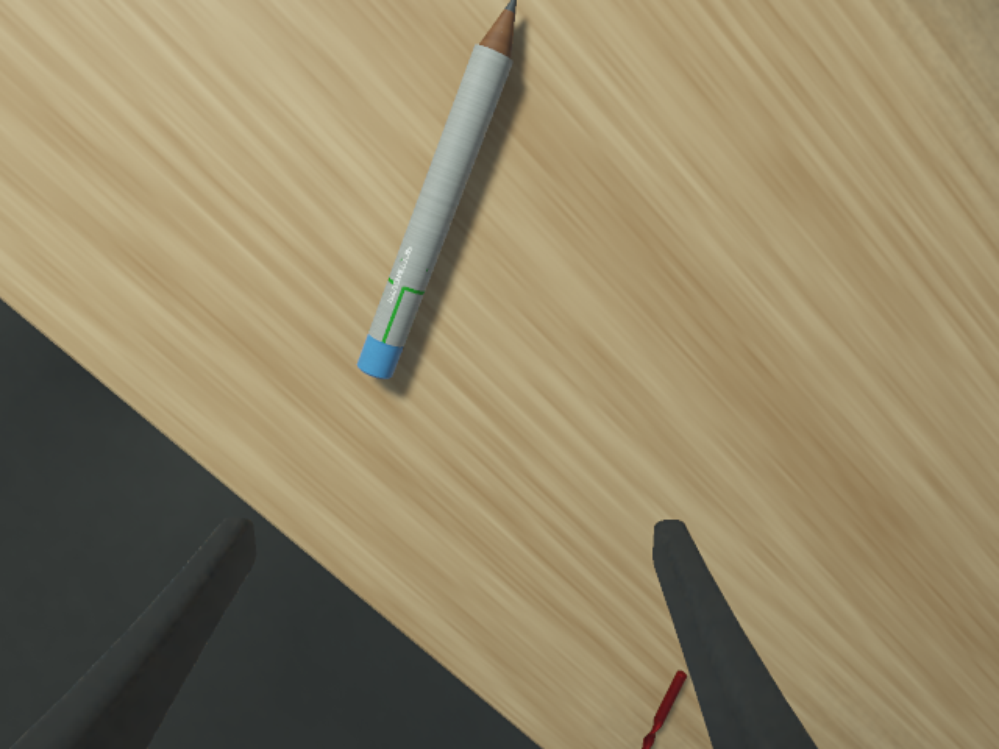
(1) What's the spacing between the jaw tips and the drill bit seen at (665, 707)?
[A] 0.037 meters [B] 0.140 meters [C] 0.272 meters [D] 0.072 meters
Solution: C
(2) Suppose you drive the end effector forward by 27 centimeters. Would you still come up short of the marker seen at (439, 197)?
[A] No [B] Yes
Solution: A
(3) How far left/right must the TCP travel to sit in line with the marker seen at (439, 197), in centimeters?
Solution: left: 1.6 centimeters
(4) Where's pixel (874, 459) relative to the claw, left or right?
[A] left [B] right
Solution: B
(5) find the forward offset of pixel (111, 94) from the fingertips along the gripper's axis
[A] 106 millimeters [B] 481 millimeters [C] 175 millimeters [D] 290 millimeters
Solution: C
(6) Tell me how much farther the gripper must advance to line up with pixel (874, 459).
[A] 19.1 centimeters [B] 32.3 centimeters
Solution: A
